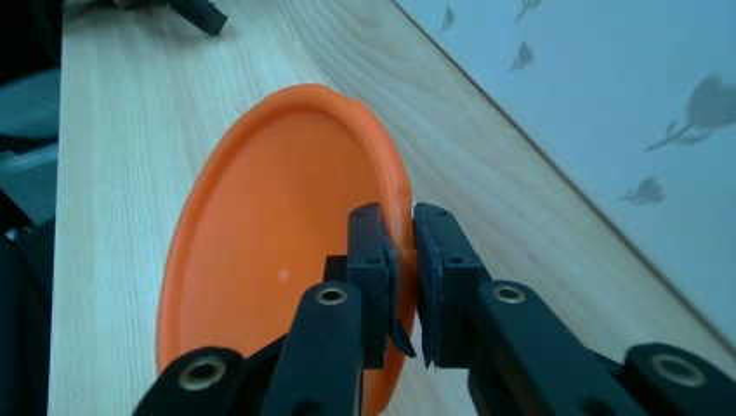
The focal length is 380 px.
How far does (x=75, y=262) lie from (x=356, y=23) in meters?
0.268

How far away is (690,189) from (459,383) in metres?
0.123

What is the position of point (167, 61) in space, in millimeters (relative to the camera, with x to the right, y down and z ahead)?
(-165, -123, 311)

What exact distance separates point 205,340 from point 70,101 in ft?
0.815

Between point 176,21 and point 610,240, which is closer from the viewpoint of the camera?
point 610,240

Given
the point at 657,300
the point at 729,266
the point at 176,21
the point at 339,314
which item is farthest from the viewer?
the point at 176,21

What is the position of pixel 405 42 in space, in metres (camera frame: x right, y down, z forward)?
(0.031, -0.133, 0.299)

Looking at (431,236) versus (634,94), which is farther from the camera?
(634,94)

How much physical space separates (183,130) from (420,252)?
0.763 ft

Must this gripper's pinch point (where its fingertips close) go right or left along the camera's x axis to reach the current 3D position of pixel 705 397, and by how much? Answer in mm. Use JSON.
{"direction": "right", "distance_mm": 36}

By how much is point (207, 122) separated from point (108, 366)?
16.3cm

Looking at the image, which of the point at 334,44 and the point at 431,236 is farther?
the point at 334,44

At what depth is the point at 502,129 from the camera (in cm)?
24.0

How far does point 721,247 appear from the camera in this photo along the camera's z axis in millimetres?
145

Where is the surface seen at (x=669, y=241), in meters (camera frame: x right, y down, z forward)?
(0.133, 0.014, 0.165)

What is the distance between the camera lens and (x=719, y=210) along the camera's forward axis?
142 mm

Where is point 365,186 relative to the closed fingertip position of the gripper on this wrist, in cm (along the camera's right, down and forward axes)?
(-0.9, -1.6, 2.1)

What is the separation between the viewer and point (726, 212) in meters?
0.140

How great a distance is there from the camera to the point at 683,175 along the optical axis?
14.9 cm

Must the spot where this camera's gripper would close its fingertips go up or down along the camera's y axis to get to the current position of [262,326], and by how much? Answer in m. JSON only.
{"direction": "down", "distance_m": 0.043}

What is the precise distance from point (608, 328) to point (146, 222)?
0.249 m

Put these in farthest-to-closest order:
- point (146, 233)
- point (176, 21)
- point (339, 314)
point (176, 21) > point (146, 233) > point (339, 314)

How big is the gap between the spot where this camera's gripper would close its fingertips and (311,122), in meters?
0.077

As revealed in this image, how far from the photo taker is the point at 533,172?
22.0cm

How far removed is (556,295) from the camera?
0.179 metres

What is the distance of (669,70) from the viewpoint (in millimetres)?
140

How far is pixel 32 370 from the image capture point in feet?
0.768
